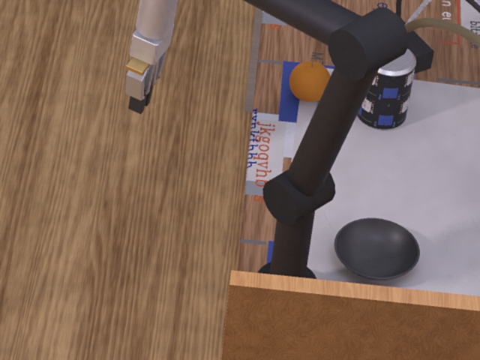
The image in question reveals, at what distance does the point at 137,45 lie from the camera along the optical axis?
238.1 cm

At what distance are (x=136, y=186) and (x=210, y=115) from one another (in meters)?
0.269

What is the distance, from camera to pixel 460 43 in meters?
2.848

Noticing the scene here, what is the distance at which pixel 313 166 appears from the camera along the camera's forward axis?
2212mm

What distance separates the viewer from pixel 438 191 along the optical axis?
259.7 centimetres

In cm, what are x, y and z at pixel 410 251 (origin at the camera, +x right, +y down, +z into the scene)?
(22.8, 9.6, 248.2)

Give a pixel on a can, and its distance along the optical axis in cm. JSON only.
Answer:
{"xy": [389, 94], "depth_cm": 263.4}

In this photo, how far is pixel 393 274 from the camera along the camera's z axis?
245.9 centimetres

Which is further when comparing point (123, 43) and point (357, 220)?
point (123, 43)

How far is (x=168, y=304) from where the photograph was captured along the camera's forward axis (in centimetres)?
344.0

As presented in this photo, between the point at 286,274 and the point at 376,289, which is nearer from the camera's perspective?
the point at 376,289

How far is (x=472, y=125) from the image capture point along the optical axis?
270.8 centimetres

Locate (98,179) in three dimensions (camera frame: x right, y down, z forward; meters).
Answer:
(-0.280, -0.001, 3.672)

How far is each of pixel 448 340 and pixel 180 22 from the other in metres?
2.299

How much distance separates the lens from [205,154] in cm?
375.3

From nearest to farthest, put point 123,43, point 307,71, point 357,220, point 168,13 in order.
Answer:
point 168,13, point 357,220, point 307,71, point 123,43

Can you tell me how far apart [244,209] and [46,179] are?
46.72 inches

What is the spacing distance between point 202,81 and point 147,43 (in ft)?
5.083
